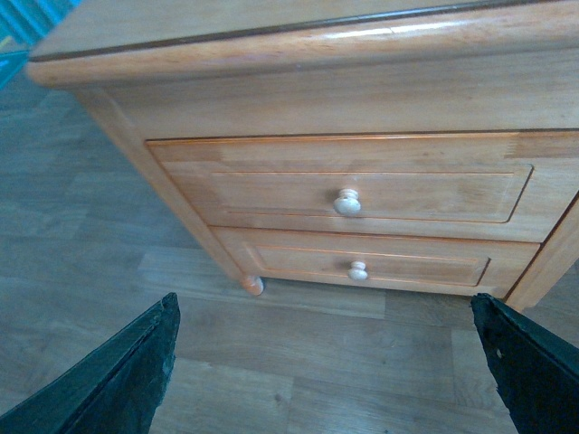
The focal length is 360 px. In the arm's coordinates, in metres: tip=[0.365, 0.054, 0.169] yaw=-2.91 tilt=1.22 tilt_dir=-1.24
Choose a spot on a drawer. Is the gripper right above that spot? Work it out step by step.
Drawer: pixel (272, 190)
Going straight down, the gripper lands: below the picture
Offset right in the picture ≈ -0.068 m
Offset up in the picture ≈ 0.207 m
Picture right, in the arm's axes = (cos(yaw), sin(yaw)) = (cos(-2.91), sin(-2.91)) = (-0.973, -0.230)
Picture up, in the arm's axes = (-sin(yaw), cos(yaw)) = (0.230, -0.973)
Move = offset right × picture right + offset up × picture up = -0.068 × (-0.973, -0.230) + 0.207 × (0.230, -0.973) = (0.114, -0.186) m
Goal = tip + move = (0.365, 0.054) + (0.114, -0.186) = (0.479, -0.132) m
Length of the move = √(0.114² + (-0.186)²) = 0.218 m
Lined up (within 0.02 m)? 0.218 ≥ 0.02, so no
